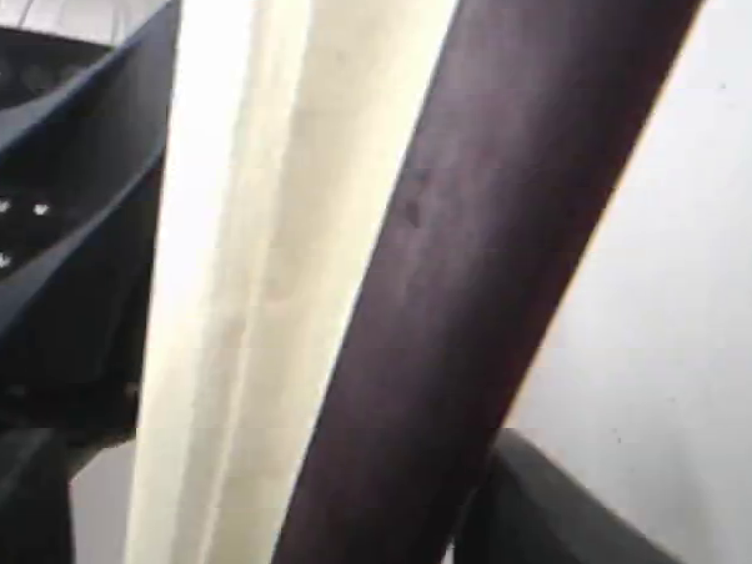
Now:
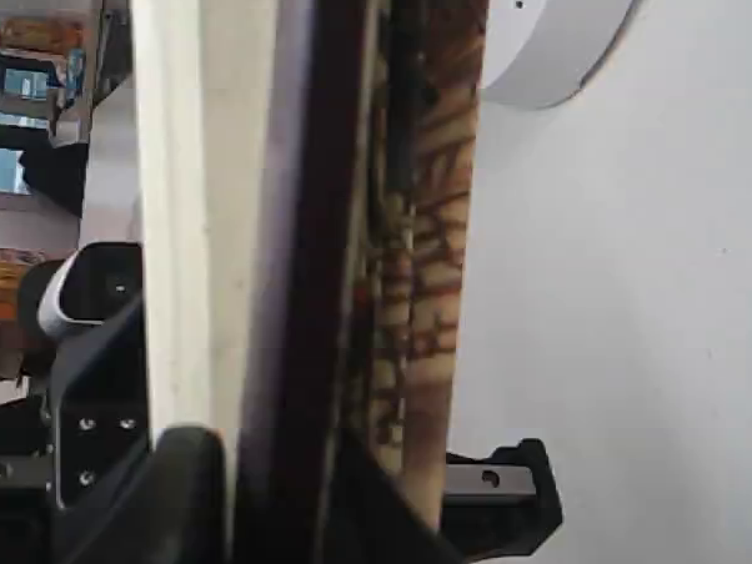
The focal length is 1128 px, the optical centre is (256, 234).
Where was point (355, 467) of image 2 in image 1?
on the gripper
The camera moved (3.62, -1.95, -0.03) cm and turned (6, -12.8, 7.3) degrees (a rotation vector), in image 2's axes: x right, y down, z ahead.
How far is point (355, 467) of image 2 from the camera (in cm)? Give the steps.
Match in image 1: it moves with the camera, so can't triangulate
Estimated depth ≈ 10.3 cm
